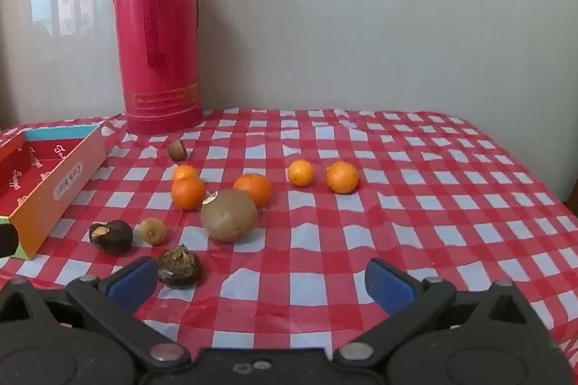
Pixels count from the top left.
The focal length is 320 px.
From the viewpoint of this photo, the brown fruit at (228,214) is 292 millimeters away.
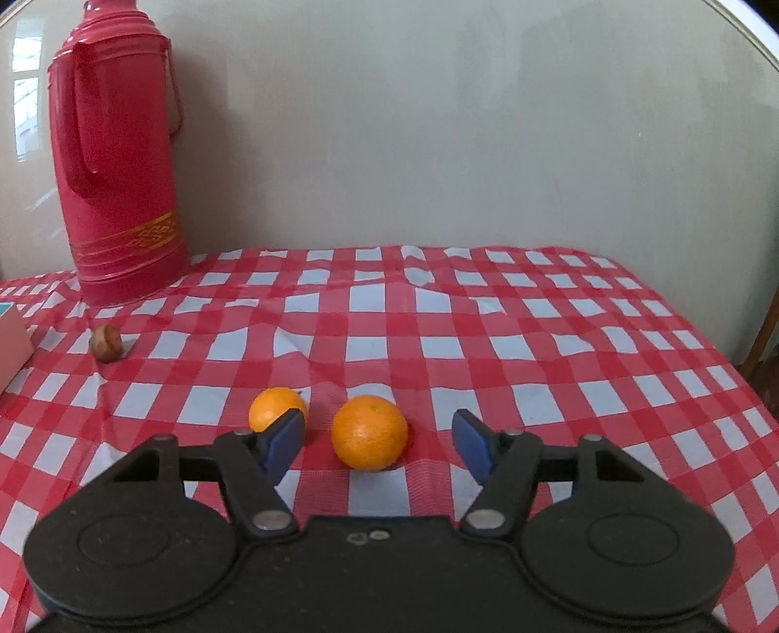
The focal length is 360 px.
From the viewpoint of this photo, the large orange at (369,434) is 168 millimeters away.
